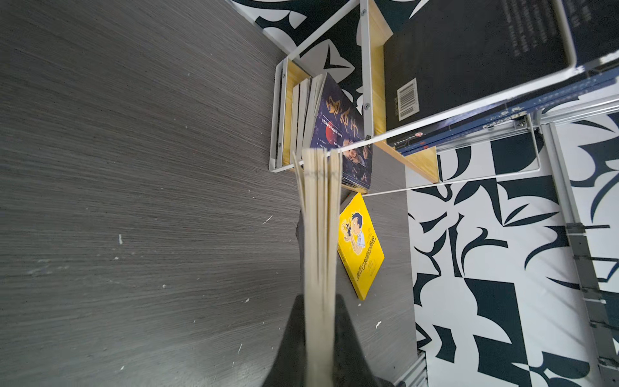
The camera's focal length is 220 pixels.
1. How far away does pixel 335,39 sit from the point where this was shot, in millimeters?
476 mm.
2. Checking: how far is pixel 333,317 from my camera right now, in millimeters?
70 mm.
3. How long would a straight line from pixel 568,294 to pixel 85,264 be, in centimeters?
102.9 cm.
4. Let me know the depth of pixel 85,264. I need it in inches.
8.2 in.
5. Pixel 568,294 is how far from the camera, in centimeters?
60.4 cm.
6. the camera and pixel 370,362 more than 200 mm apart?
Yes.
